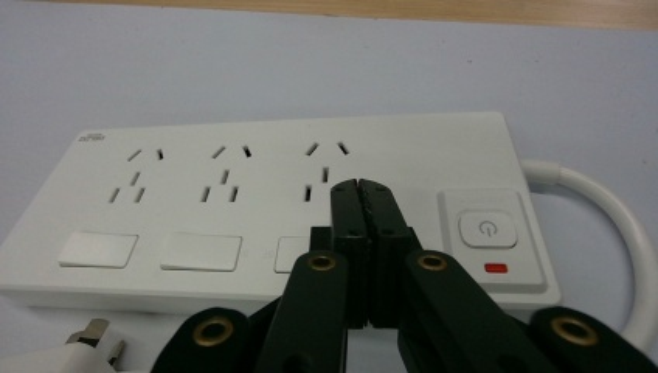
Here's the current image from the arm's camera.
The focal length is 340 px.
(1) What's the 3D distance the surface at (402, 31) to the surface at (297, 134)? In cm, please. Leave out the unit.
Solution: 13.4
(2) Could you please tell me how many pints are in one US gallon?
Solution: Eight pints
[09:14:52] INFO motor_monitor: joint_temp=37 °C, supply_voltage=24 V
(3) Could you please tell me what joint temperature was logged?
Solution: 37 °C
(4) Hey, which is nearer the camera, the red light near (495, 269) or the surface at (402, 31)?
Solution: red light near (495, 269)
(5) How far would I have to move to get from the red light near (495, 269) to the strip near (233, 202) in a straight line? In cm, please. Leave out the unit.
Solution: 9.9
(6) What's the depth to the strip near (233, 202)? In cm, please. Leave out the unit.
Solution: 13.8
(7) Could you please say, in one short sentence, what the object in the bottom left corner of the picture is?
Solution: It is a white plug with metal prongs.
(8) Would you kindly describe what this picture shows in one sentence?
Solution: A black robotic gripper is held over a white power strip with several outlets and switches, lying on a pale surface with part of a plug visible nearby.
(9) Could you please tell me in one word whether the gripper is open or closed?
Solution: Closed
